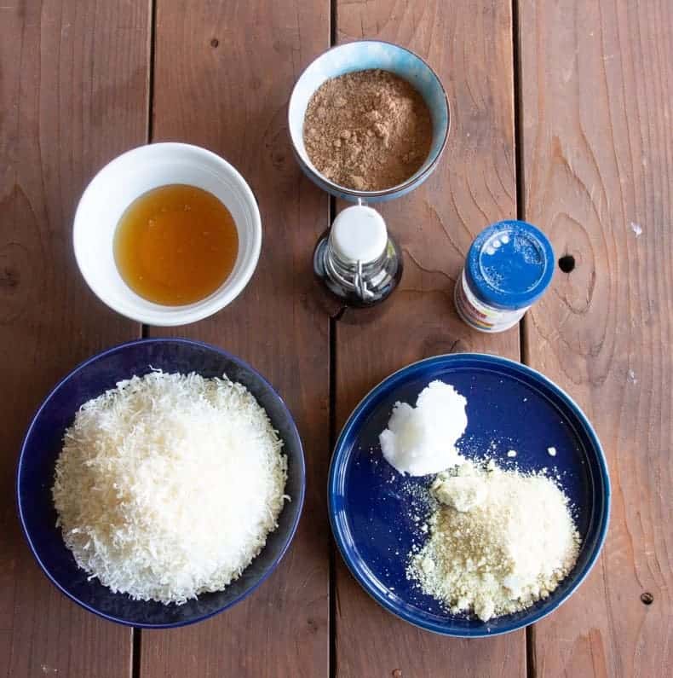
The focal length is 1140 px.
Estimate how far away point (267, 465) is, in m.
0.77
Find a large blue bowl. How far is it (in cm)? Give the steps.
Location: (49, 449)
Endpoints: (95, 612), (192, 341)
Size in the image = sqrt((192 - 95)^2 + (612 - 341)^2) = 288 px
Actual size ≈ 19.4 cm
Depth = focal length * actual size / size in the image = 1140 * 19.4 / 288 = 76.8 cm
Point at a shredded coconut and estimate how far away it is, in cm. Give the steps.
Location: (169, 485)
Endpoints: (77, 564), (261, 408)
Size in the image = sqrt((261 - 77)^2 + (564 - 408)^2) = 241 px
Actual size ≈ 15.7 cm
Depth = focal length * actual size / size in the image = 1140 * 15.7 / 241 = 74.3 cm
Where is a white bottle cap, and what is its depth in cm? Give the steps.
Location: (359, 234)
Endpoints: (343, 210), (375, 260)
Size in the image = sqrt((375 - 343)^2 + (260 - 210)^2) = 59 px
Actual size ≈ 3.7 cm
Depth = focal length * actual size / size in the image = 1140 * 3.7 / 59 = 71.5 cm
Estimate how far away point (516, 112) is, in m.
0.84
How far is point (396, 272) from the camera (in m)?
0.81
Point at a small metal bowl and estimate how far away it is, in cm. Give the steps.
Location: (365, 62)
Endpoints: (290, 105), (448, 108)
Size in the image = sqrt((448 - 290)^2 + (108 - 105)^2) = 158 px
Actual size ≈ 11.0 cm
Depth = focal length * actual size / size in the image = 1140 * 11.0 / 158 = 79.4 cm
